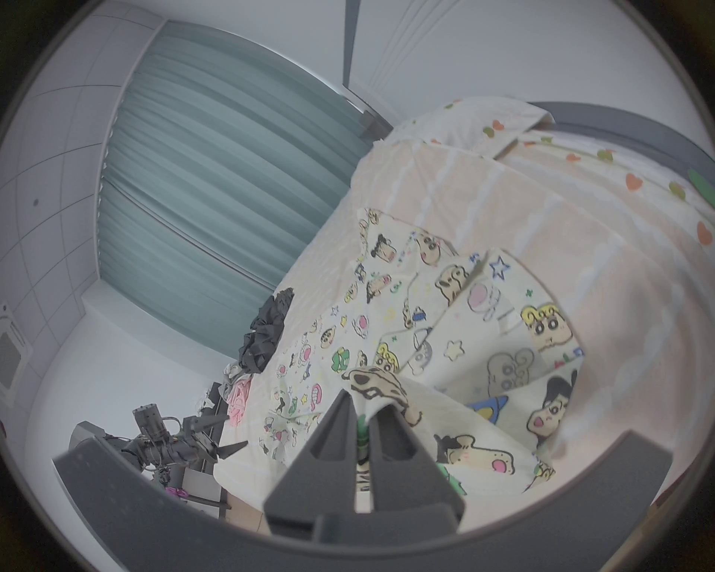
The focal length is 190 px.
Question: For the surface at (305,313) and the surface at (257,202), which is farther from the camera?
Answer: surface at (257,202)

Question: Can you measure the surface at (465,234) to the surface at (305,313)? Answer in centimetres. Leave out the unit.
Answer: 54.8

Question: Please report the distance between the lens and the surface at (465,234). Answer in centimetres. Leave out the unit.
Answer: 22.3

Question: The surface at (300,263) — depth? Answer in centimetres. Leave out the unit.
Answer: 123.7

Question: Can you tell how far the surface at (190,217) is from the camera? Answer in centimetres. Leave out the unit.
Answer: 134.1

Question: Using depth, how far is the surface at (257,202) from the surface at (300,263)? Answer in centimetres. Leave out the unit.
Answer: 71.2

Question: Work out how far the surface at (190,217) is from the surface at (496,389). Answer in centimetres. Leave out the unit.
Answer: 214.5

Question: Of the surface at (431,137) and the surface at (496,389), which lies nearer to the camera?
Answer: surface at (496,389)

